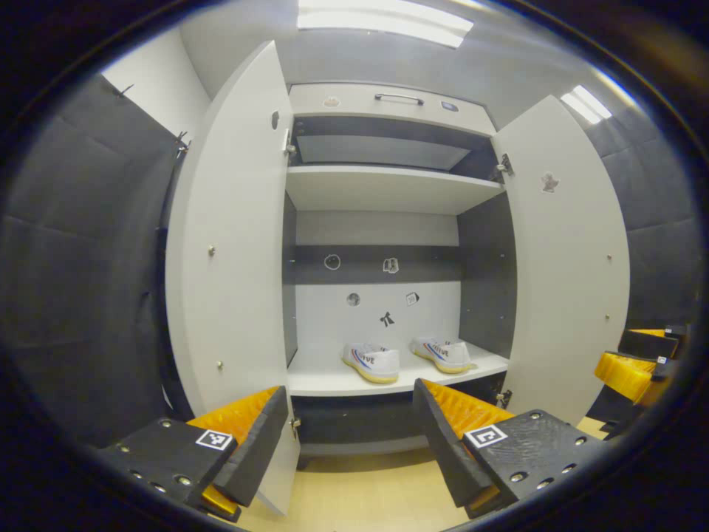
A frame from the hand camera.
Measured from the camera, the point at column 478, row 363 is 18.6 inches away.
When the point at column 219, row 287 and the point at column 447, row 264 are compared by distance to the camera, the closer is the point at column 219, row 287.
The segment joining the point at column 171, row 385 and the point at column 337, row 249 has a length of 44.4 inches.
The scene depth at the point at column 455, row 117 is 18.5 inches.
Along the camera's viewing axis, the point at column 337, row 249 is 29.3 inches out.
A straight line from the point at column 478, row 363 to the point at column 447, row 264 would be 15.9 inches long.
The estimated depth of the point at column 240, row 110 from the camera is 6.9 inches.
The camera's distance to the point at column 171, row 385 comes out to 30.0 inches.
